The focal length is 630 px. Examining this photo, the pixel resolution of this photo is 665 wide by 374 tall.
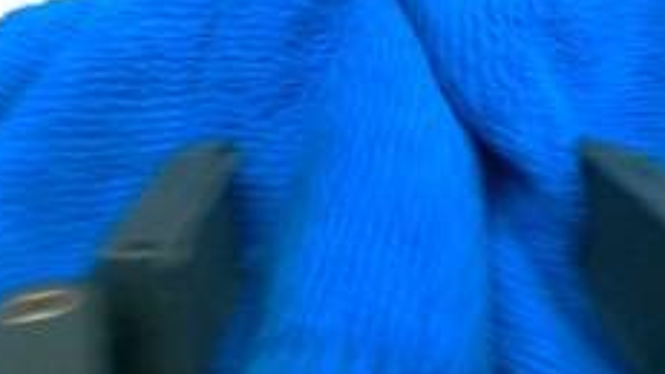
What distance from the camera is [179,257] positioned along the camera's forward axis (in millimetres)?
68

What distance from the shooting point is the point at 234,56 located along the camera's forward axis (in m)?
0.102

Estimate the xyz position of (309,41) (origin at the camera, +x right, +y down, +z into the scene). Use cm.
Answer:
(-0.4, -2.4, 10.4)

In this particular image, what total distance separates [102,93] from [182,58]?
0.57 inches

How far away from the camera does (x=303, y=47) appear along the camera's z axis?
10.3cm

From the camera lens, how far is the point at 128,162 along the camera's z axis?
0.100 metres

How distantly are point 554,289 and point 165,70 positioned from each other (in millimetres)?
70

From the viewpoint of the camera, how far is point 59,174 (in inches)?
3.83

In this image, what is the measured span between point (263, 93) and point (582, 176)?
5.1 centimetres

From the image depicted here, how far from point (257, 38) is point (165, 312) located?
0.171 feet

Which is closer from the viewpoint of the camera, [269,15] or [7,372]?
[7,372]

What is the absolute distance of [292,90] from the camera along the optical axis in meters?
0.101

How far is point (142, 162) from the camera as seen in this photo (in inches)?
3.95

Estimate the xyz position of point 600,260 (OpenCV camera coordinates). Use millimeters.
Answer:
(37, 10, 87)

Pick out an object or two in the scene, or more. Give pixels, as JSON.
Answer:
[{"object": "blue cloth", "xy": [534, 24]}]

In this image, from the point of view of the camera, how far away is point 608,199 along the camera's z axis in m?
0.084
